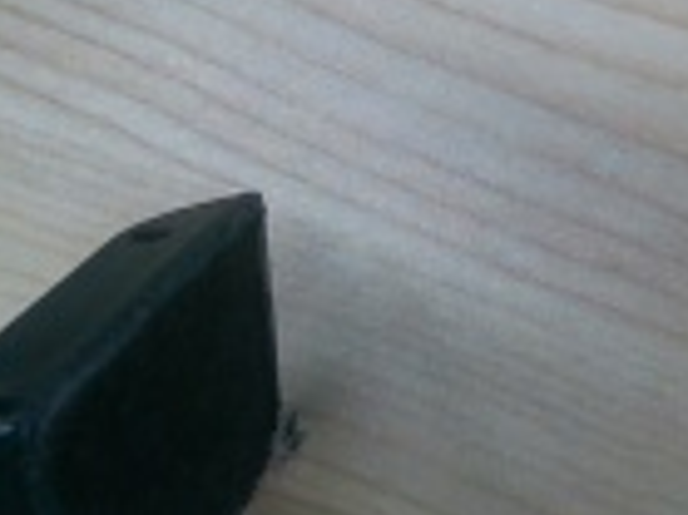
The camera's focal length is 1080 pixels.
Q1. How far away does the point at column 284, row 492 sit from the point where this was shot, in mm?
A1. About 106 millimetres

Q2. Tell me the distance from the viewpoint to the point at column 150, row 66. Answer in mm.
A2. About 130 millimetres

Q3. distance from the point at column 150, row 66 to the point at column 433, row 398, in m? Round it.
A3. About 0.05 metres

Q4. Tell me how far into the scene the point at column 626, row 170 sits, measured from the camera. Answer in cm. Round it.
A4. About 11 centimetres

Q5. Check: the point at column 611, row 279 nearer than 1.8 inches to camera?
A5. No

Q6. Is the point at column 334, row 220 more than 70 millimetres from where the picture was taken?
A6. Yes

